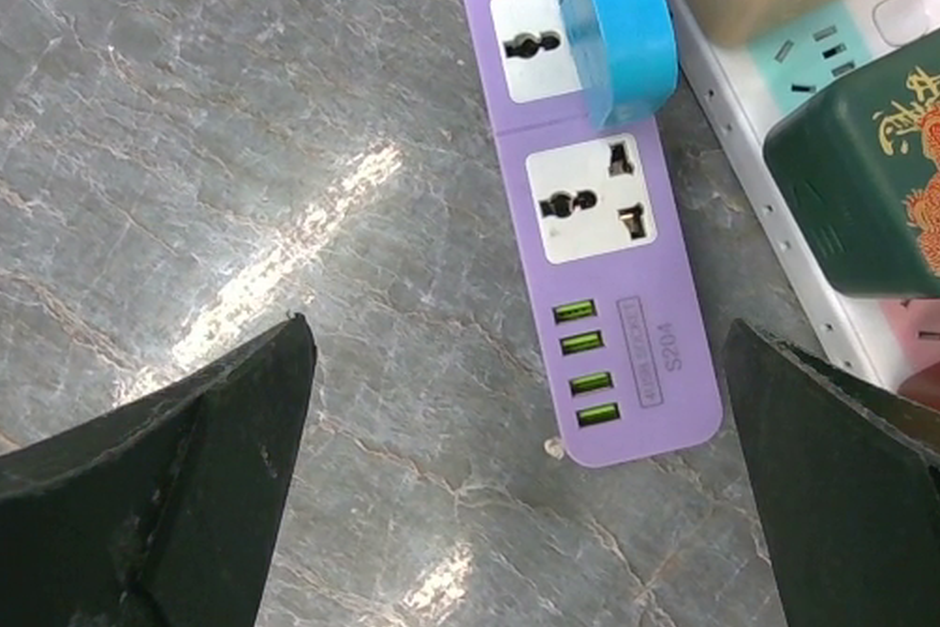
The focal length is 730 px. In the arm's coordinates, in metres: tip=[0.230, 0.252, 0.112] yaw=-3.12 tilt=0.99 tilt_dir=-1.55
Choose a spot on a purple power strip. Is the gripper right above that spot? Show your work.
Purple power strip: at (654, 354)
Where the gripper would land: (523, 338)
Error right in the picture ≈ 0.039 m
Error up in the picture ≈ -0.005 m
Picture right, in the arm's axes = (cos(yaw), sin(yaw)) = (cos(-3.12), sin(-3.12)) = (-1.000, -0.022)
Picture up, in the arm's axes = (-sin(yaw), cos(yaw)) = (0.022, -1.000)
Move = error right × picture right + error up × picture up = 0.039 × (-1.000, -0.022) + (-0.005) × (0.022, -1.000) = (-0.039, 0.004) m
New position = tip + move = (0.230, 0.252) + (-0.039, 0.004) = (0.191, 0.256) m
Distance to move = √((-0.039)² + 0.004²) = 0.039 m
Lined up (within 0.02 m)? 0.039 ≥ 0.02, so no
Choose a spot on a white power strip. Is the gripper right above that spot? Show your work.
White power strip: at (879, 339)
Where the gripper would land: (523, 338)
Error right in the picture ≈ 0.105 m
Error up in the picture ≈ -0.001 m
Picture right, in the arm's axes = (cos(yaw), sin(yaw)) = (cos(-3.12), sin(-3.12)) = (-1.000, -0.022)
Picture up, in the arm's axes = (-sin(yaw), cos(yaw)) = (0.022, -1.000)
Move = error right × picture right + error up × picture up = 0.105 × (-1.000, -0.022) + (-0.001) × (0.022, -1.000) = (-0.105, -0.001) m
New position = tip + move = (0.230, 0.252) + (-0.105, -0.001) = (0.125, 0.251) m
Distance to move = √((-0.105)² + (-0.001)²) = 0.105 m
Lined up (within 0.02 m)? 0.105 ≥ 0.02, so no
